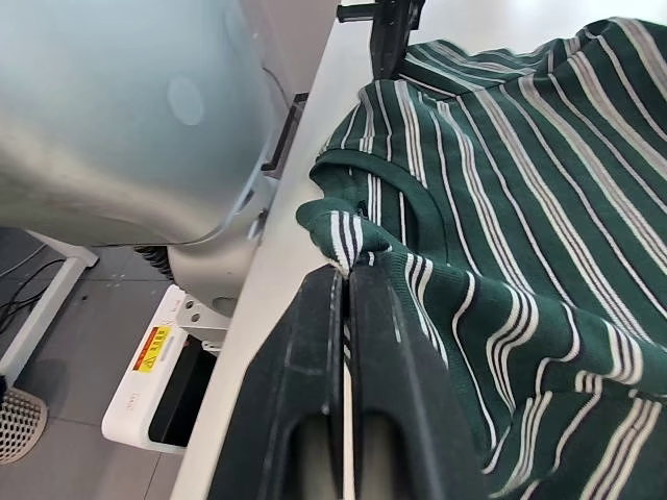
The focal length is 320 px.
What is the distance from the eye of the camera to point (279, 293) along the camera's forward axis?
0.697 ft

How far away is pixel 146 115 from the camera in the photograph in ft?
0.445

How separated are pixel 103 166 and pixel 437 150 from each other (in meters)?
0.212

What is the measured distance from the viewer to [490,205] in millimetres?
215

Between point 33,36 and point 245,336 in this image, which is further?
point 245,336

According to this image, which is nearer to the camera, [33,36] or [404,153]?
[33,36]

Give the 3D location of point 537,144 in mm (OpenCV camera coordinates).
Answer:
(148, -88, 237)

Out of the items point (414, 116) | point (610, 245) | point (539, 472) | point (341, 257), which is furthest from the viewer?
point (414, 116)

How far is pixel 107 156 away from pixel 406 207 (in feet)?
0.559

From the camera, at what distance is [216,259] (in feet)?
0.838

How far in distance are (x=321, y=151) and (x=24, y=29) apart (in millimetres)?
195

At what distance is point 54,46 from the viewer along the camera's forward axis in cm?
10.6

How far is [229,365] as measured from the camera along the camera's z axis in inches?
7.49

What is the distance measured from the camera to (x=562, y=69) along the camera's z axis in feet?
0.865

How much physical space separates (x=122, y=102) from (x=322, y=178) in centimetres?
15.0

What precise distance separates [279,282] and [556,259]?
172mm

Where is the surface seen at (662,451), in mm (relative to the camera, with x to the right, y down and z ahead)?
(129, 75, 121)

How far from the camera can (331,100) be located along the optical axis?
0.324 metres

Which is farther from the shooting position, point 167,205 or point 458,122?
point 458,122

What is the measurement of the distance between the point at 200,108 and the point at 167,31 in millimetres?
32

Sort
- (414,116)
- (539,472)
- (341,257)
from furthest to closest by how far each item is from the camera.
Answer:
(414,116), (539,472), (341,257)

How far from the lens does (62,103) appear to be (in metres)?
0.112

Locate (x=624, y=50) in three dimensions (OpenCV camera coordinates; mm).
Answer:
(218, -162, 234)
